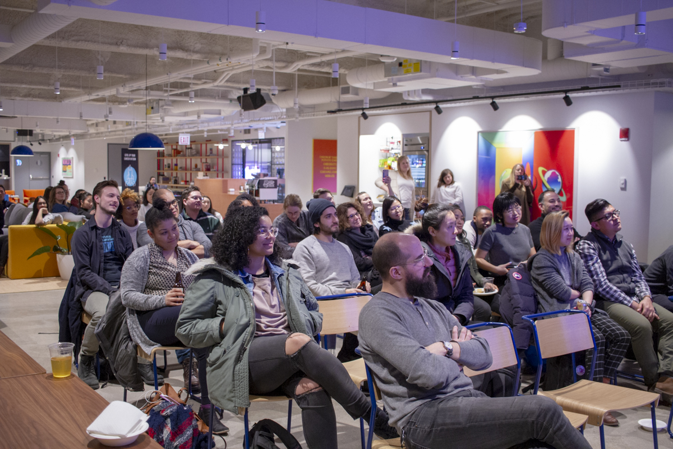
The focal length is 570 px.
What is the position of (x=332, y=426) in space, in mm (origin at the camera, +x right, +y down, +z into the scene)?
(-19, 891, 2529)

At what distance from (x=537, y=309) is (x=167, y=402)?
2569 mm

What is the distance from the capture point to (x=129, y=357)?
11.6ft

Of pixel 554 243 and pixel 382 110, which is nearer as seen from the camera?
pixel 554 243

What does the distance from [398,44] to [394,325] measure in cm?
547

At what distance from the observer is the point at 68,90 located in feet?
52.8

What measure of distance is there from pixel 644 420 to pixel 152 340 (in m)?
3.14

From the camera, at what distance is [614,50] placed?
21.5ft

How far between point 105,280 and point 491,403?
10.4 ft

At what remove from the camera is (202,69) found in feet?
34.4

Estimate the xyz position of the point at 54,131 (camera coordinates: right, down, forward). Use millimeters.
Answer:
(-11872, -3934, 24109)

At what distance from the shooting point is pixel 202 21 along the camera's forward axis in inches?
228

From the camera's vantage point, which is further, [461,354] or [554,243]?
[554,243]

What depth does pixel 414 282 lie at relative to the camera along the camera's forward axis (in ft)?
7.85

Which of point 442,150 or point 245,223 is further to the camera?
point 442,150

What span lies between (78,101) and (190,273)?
666 inches

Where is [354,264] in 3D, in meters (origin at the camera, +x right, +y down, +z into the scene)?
(0.14, 0.31, 4.43)

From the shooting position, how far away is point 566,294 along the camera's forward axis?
12.9 ft

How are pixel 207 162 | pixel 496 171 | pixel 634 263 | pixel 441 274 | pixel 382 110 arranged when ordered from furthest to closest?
pixel 207 162
pixel 382 110
pixel 496 171
pixel 634 263
pixel 441 274

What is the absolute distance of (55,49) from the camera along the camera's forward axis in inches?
456

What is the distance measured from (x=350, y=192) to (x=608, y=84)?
6.26 m

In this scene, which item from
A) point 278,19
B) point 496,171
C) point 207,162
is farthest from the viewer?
point 207,162

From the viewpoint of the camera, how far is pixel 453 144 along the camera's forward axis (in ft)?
36.3
